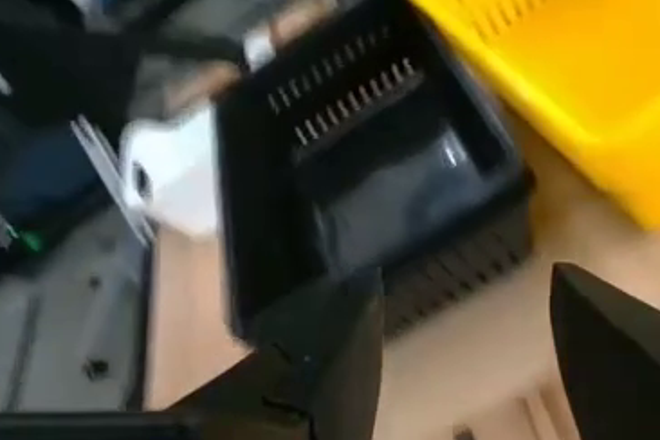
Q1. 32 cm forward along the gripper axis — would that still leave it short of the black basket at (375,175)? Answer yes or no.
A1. no

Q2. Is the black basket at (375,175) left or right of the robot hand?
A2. left

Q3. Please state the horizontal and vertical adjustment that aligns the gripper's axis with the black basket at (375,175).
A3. 3.1 cm left, 3.8 cm down

